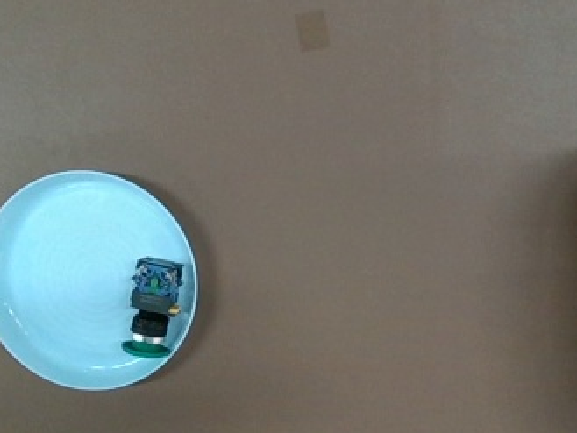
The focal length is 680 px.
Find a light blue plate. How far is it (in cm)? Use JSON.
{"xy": [64, 248], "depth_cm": 57.2}
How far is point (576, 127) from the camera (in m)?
0.542
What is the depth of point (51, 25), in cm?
55.2
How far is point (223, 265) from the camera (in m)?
0.572
